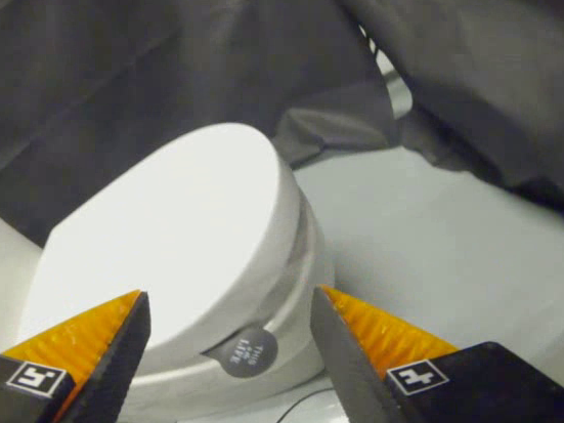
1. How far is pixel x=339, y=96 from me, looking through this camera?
98.8 centimetres
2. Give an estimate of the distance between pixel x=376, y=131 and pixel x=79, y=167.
98.6 centimetres
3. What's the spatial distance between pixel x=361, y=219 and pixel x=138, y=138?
71.9 centimetres
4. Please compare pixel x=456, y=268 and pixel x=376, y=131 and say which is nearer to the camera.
pixel x=456, y=268
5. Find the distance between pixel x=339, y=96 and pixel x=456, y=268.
69.3 centimetres
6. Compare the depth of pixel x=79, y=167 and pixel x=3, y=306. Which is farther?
pixel x=79, y=167
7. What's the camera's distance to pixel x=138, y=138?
93.4 centimetres
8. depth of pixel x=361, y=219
87.0 centimetres
